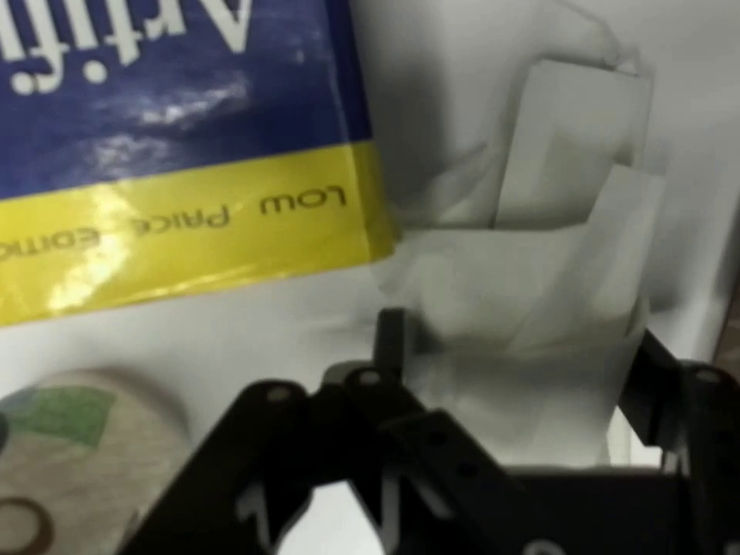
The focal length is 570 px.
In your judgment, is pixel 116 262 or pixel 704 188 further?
pixel 704 188

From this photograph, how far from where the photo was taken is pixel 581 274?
14.1 centimetres

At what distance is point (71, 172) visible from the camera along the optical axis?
0.356 ft

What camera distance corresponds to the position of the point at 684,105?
14.8 centimetres

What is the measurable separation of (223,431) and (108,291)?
3.7cm

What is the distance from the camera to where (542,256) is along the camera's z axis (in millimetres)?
142

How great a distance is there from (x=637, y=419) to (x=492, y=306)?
0.046 metres

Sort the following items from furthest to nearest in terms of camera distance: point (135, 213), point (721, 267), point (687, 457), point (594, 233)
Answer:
point (721, 267), point (594, 233), point (135, 213), point (687, 457)

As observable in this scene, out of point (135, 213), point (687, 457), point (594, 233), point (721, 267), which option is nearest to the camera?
point (687, 457)

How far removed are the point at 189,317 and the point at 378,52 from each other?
0.290 feet

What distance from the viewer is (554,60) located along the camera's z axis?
0.145 m

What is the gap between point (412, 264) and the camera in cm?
15.2

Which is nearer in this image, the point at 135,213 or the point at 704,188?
the point at 135,213

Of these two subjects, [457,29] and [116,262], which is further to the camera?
[457,29]

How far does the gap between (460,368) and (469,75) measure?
76 millimetres

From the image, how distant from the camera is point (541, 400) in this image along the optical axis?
0.478ft

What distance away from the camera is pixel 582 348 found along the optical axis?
0.467 feet

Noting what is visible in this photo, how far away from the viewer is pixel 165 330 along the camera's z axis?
0.163 meters

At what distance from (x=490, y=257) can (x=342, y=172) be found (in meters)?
0.053

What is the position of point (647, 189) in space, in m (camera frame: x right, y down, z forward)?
(0.069, -0.022, 0.138)

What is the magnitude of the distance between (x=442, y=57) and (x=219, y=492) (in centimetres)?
11.3

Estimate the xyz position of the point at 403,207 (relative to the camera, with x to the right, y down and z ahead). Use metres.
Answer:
(0.009, -0.019, 0.154)

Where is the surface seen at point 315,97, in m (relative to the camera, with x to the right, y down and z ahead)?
(-0.010, -0.033, 0.106)
